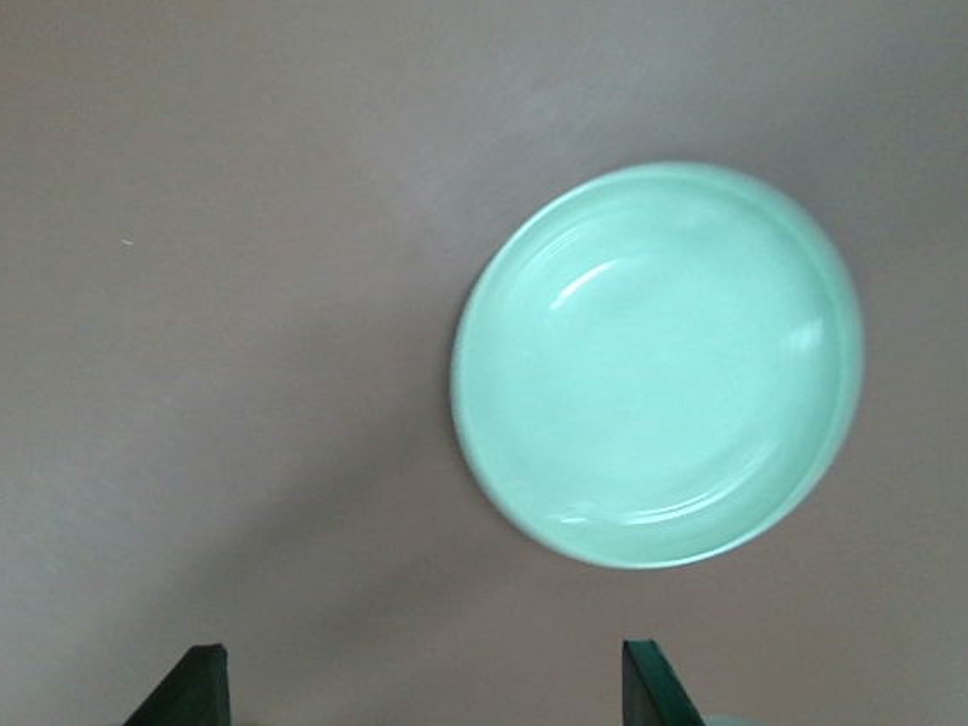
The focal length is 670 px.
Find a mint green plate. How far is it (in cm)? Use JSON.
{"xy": [655, 377], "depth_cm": 34.7}
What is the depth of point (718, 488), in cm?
35.6
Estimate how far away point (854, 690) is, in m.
0.392
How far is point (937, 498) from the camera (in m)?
0.370
